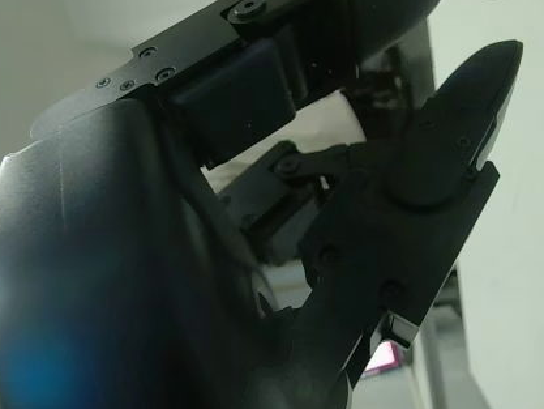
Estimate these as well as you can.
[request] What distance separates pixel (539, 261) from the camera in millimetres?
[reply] 381mm
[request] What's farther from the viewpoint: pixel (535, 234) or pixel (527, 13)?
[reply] pixel (535, 234)
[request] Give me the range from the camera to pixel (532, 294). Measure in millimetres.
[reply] 410mm
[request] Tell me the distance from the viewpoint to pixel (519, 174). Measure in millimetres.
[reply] 381mm
